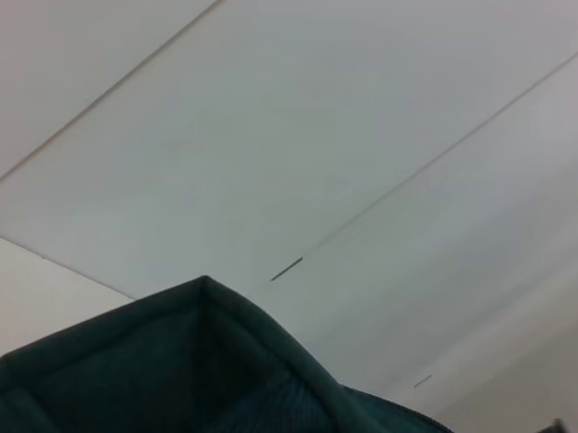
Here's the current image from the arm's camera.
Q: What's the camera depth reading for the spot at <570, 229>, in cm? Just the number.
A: 122.0
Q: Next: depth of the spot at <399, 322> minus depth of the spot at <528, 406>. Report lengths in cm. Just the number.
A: -59.6
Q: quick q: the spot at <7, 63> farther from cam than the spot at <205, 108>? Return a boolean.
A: false
